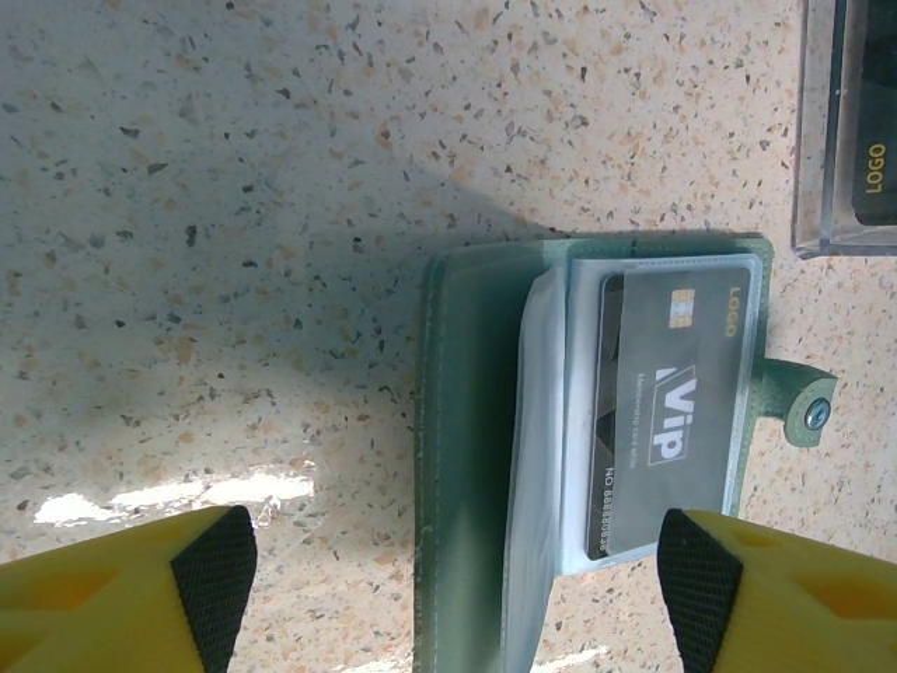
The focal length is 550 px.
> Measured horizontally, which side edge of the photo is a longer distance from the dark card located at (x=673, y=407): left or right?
left
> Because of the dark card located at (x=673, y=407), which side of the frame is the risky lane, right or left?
right
